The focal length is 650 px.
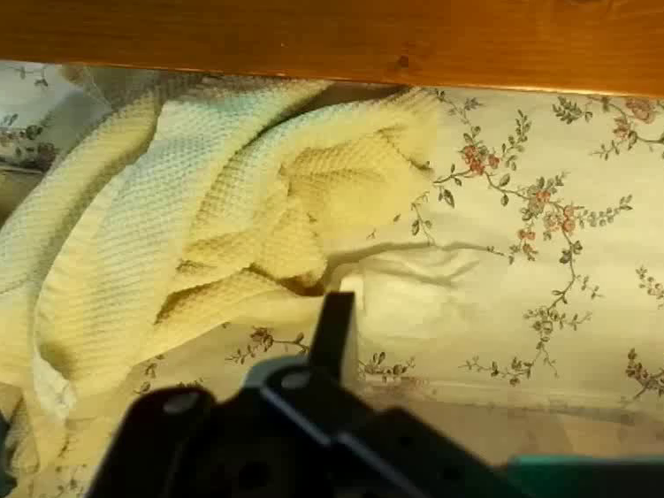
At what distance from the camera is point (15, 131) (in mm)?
529

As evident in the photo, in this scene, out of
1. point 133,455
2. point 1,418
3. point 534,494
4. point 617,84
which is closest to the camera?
point 534,494

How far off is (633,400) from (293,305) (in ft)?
0.965

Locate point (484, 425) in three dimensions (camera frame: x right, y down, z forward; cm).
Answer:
(12.1, 14.0, 50.5)

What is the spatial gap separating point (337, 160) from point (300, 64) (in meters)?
0.070

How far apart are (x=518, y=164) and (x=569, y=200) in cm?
5.0

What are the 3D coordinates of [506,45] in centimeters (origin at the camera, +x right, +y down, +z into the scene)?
(11.6, -13.5, 41.8)

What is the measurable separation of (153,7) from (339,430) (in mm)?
393

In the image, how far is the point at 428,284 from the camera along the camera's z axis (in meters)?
0.472

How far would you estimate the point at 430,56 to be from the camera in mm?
422

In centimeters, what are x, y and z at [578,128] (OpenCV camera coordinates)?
(19.1, -9.4, 48.3)

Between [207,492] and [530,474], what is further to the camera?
[207,492]

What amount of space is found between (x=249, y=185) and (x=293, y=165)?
0.048 m

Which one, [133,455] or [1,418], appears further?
[1,418]

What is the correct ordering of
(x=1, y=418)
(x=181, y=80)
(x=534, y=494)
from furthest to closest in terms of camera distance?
1. (x=1, y=418)
2. (x=181, y=80)
3. (x=534, y=494)

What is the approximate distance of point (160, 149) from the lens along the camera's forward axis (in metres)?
0.423

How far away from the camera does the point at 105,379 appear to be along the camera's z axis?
1.459ft

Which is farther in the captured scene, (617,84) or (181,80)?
(181,80)

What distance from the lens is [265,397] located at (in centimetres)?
11.4

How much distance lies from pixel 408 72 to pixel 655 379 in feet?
1.059

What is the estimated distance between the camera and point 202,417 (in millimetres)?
109

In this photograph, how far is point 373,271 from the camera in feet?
1.561

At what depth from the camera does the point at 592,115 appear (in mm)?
481
